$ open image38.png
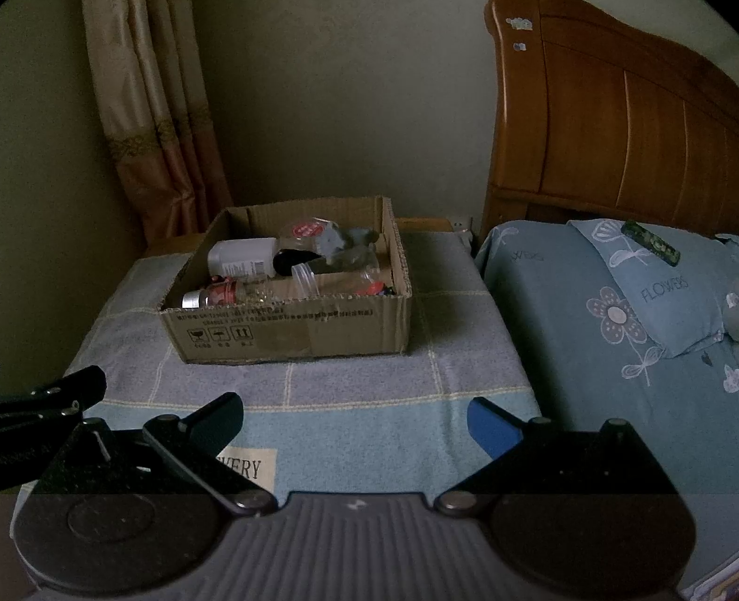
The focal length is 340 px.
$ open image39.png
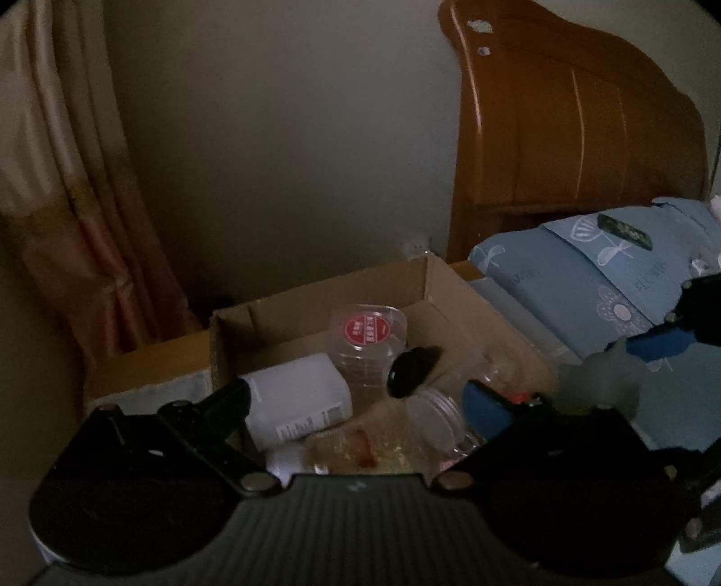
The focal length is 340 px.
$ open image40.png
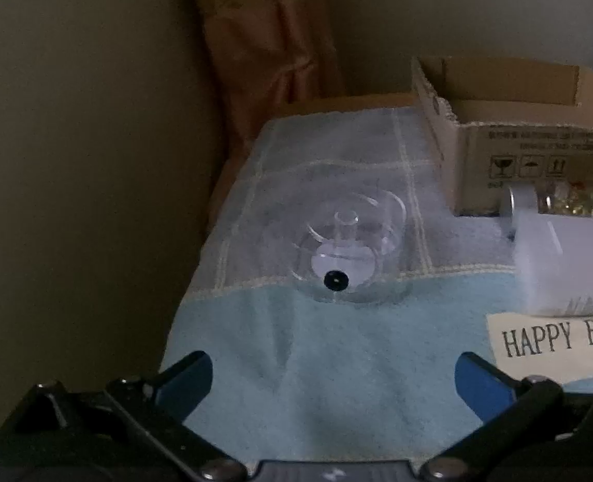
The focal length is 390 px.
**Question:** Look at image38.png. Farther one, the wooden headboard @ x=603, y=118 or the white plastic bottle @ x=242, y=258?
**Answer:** The wooden headboard.

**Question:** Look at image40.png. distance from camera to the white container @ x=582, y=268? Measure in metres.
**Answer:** 0.169 m.

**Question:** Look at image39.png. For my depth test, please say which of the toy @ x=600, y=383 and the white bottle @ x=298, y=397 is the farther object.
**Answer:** The white bottle.

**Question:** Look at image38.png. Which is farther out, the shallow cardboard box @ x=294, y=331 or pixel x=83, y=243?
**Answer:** Pixel x=83, y=243.

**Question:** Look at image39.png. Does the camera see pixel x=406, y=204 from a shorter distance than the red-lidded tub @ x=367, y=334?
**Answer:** No.

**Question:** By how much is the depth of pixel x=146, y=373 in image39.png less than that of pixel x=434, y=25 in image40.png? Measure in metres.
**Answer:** 0.458 m.

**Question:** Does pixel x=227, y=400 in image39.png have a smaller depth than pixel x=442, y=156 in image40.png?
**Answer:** Yes.

